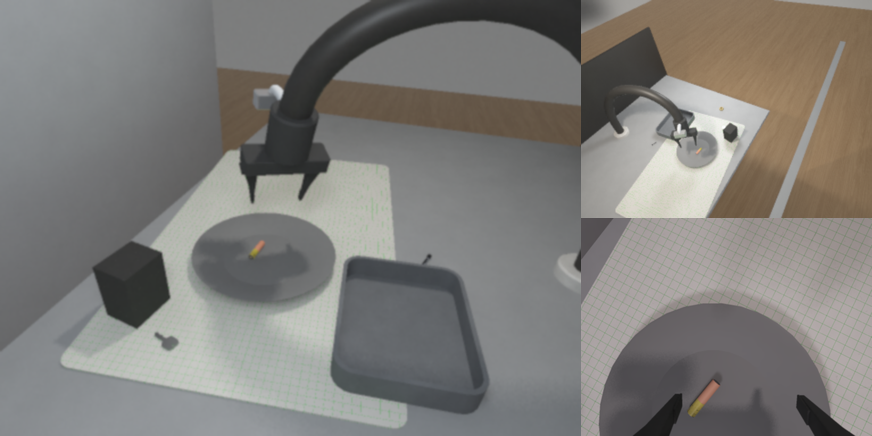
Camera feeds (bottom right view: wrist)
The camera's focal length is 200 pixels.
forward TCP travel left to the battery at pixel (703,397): 71 millimeters
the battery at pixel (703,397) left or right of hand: left
